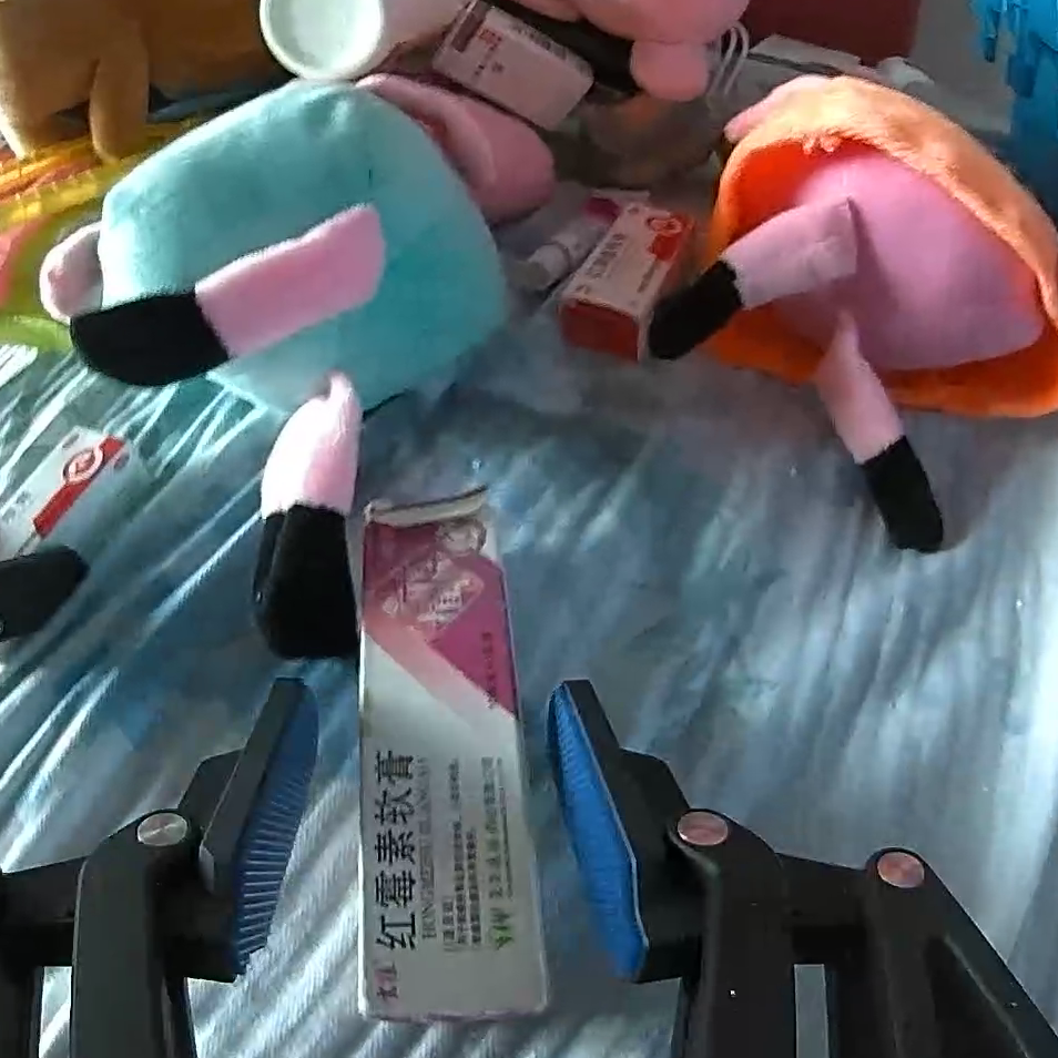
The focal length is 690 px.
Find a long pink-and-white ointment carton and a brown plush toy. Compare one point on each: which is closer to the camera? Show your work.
Long pink-and-white ointment carton: pixel (448, 880), depth ≈ 9.5 cm
Brown plush toy: pixel (60, 29), depth ≈ 19.0 cm
Compare the depths: 9.5 < 19.0
Closer: long pink-and-white ointment carton
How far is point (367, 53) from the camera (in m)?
0.183
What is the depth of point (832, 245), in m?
0.133
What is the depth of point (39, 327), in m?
0.213
